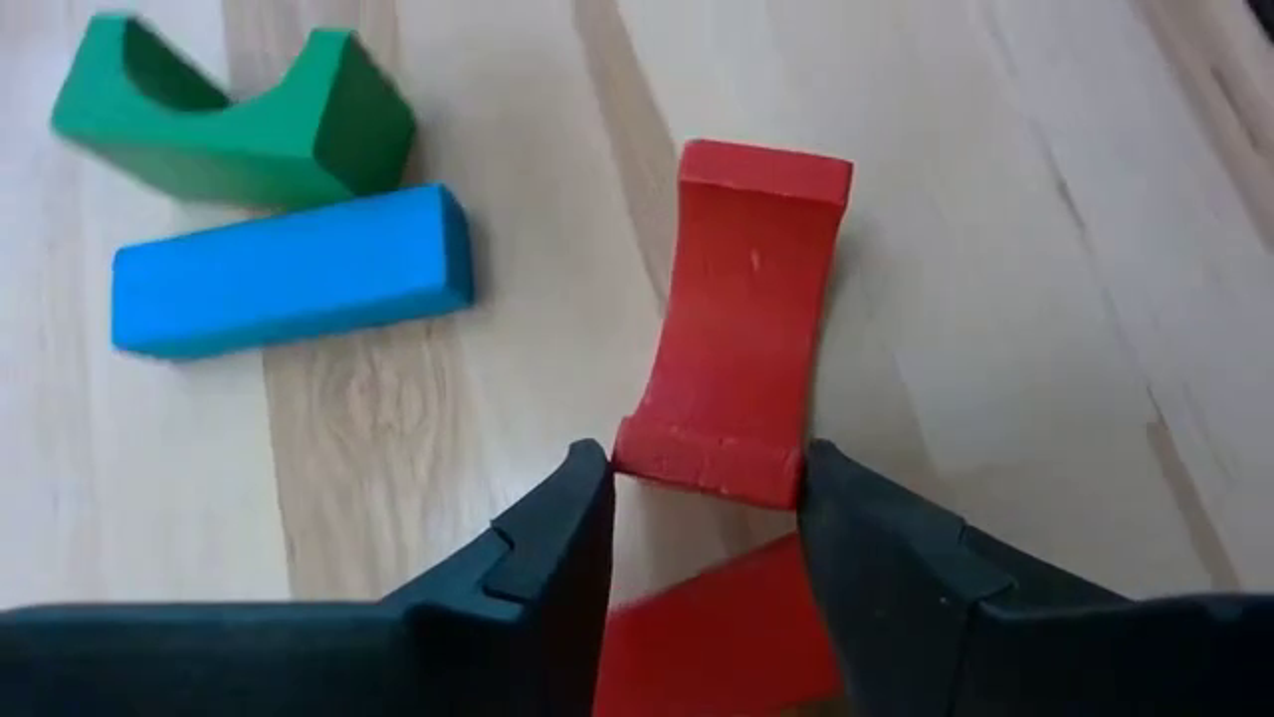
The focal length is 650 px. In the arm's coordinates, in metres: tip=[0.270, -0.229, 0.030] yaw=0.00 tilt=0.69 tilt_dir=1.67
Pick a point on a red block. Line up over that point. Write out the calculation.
Red block: pixel (709, 439)
Going straight down, the gripper lands at: (702, 477)
Offset right in the picture ≈ 0.001 m
Offset up in the picture ≈ 0.006 m
Picture right, in the arm's axes = (cos(yaw), sin(yaw)) = (cos(0.00), sin(0.00)) = (1.000, 0.000)
Picture up, in the arm's axes = (-sin(yaw), cos(yaw)) = (0.000, 1.000)
Move = offset right × picture right + offset up × picture up = 0.001 × (1.000, 0.000) + 0.006 × (0.000, 1.000) = (0.001, 0.006) m
Goal = tip + move = (0.270, -0.229) + (0.001, 0.006) = (0.271, -0.223) m
Distance to move = √(0.001² + 0.006²) = 0.006 m
Lined up before the move (within 0.02 m)? 0.006 < 0.02, so yes
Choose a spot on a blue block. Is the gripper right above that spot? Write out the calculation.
Blue block: pixel (351, 265)
Going straight down, the gripper lands at: (702, 477)
Offset right in the picture ≈ -0.070 m
Offset up in the picture ≈ 0.044 m
Picture right, in the arm's axes = (cos(yaw), sin(yaw)) = (cos(0.00), sin(0.00)) = (1.000, 0.000)
Picture up, in the arm's axes = (-sin(yaw), cos(yaw)) = (0.000, 1.000)
Move = offset right × picture right + offset up × picture up = -0.070 × (1.000, 0.000) + 0.044 × (0.000, 1.000) = (-0.070, 0.044) m
Goal = tip + move = (0.270, -0.229) + (-0.070, 0.044) = (0.200, -0.185) m
Distance to move = √((-0.070)² + 0.044²) = 0.083 m
Lined up (within 0.02 m)? 0.083 ≥ 0.02, so no
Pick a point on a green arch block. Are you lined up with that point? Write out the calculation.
Green arch block: pixel (299, 148)
Going straight down, the gripper lands at: (702, 477)
Offset right in the picture ≈ -0.075 m
Offset up in the picture ≈ 0.061 m
Picture right, in the arm's axes = (cos(yaw), sin(yaw)) = (cos(0.00), sin(0.00)) = (1.000, 0.000)
Picture up, in the arm's axes = (-sin(yaw), cos(yaw)) = (0.000, 1.000)
Move = offset right × picture right + offset up × picture up = -0.075 × (1.000, 0.000) + 0.061 × (0.000, 1.000) = (-0.075, 0.061) m
Goal = tip + move = (0.270, -0.229) + (-0.075, 0.061) = (0.195, -0.168) m
Distance to move = √((-0.075)² + 0.061²) = 0.097 m
Lined up (within 0.02 m)? 0.097 ≥ 0.02, so no
